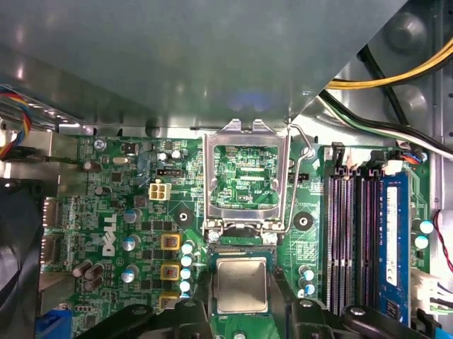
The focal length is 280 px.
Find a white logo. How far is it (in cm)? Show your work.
Position in the image: (109, 238)
Endpoints: (108, 256), (110, 218)
Span in pixels = √((110 - 108)² + (256 - 218)²) = 38 px
True span ≈ 2.4 cm
Distance from the camera = focal length · true span / span in pixels = 280 · 2.4 / 38 = 17.7 cm
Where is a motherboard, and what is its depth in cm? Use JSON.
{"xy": [129, 238], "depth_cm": 17.3}
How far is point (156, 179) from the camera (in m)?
0.177
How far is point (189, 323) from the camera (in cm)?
8.7
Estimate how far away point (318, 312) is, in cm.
10.3
